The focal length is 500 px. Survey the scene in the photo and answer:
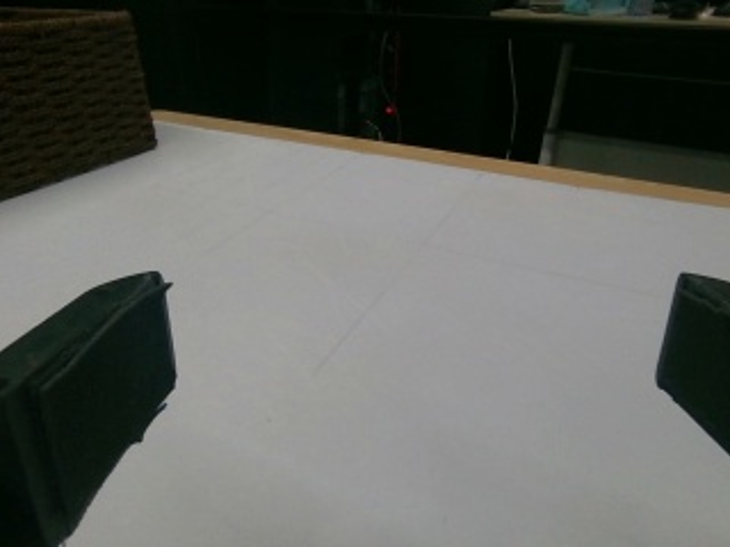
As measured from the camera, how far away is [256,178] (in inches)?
16.77

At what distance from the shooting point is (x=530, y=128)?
5.240 feet

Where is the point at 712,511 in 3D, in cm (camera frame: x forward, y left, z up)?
(16.4, -11.8, -8.1)

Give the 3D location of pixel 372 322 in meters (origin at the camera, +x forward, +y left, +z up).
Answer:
(0.253, -0.004, -0.025)

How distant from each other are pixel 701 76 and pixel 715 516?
1.56 metres

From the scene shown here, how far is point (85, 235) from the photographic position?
338 millimetres

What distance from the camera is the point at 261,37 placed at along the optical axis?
138.9 centimetres

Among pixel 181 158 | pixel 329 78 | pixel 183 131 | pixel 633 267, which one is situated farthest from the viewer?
pixel 329 78

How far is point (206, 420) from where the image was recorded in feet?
0.66

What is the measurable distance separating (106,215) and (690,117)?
157.3 centimetres

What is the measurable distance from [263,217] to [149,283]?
0.934 feet

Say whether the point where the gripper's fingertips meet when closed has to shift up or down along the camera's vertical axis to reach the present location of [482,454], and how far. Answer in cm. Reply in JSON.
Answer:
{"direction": "down", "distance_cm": 6.2}

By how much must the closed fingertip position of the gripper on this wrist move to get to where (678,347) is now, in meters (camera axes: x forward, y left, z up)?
(-0.029, -0.043, -0.006)

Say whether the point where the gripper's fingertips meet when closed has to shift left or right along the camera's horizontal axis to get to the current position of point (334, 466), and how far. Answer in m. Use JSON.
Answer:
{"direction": "left", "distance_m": 0.022}

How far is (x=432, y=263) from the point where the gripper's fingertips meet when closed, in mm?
193

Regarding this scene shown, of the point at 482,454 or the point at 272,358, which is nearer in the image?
the point at 482,454

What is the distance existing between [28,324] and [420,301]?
0.666ft

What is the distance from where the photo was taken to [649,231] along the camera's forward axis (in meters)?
0.34

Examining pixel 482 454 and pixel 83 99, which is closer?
pixel 482 454

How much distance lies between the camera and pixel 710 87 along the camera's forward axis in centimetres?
134.1

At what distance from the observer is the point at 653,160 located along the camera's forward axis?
148.0 cm

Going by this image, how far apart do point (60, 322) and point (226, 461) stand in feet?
0.42

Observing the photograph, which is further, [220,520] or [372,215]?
[372,215]

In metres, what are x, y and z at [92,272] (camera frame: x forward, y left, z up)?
(0.298, 0.163, 0.001)

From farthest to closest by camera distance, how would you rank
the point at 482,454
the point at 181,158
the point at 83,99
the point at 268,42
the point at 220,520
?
the point at 268,42, the point at 181,158, the point at 83,99, the point at 482,454, the point at 220,520

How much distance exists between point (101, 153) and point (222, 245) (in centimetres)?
20.9

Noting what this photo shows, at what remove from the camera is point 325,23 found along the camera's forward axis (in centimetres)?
118.2
